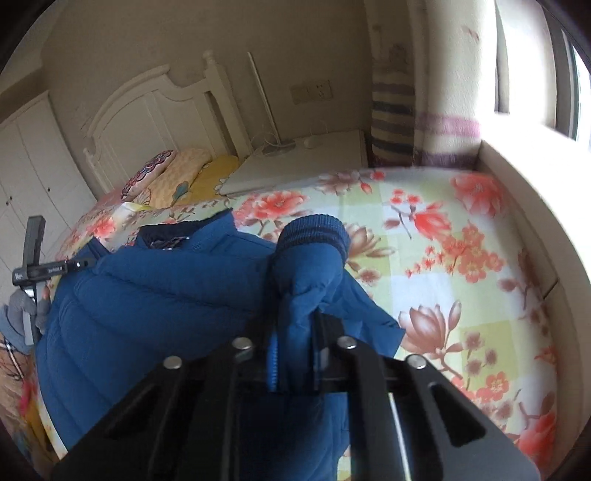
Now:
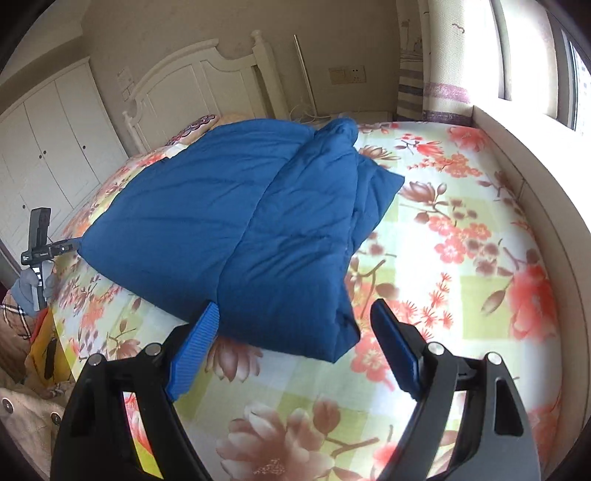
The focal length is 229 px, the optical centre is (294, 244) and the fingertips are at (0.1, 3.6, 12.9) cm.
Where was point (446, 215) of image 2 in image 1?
[458, 373]
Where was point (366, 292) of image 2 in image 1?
out of view
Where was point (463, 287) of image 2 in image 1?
out of view
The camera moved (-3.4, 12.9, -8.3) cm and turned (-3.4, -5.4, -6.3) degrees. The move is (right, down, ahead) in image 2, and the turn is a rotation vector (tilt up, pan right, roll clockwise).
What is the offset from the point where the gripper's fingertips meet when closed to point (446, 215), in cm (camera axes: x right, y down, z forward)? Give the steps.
Same point in image 1: (458, 373)
Lens distortion: too large to triangulate
Depth: about 19.1 cm
Right of the camera: about 15.2 cm
Down from the camera: about -2.8 cm
Offset = (right, down, depth) - fingertips = (15.2, -2.8, 19.1) - (0.1, 3.6, 12.9) = (15.1, -6.4, 6.2) cm
Between the fingers? no
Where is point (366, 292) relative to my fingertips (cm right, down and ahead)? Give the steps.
Same point in image 1: out of view, so can't triangulate
Depth: about 16.3 cm
Right of the camera: about 5.4 cm
Down from the camera: about 3.6 cm
Offset = (right, down, depth) - fingertips = (5.4, 3.6, 16.3) - (0.1, 3.6, 12.9) = (5.3, 0.0, 3.4) cm
Between the fingers? no
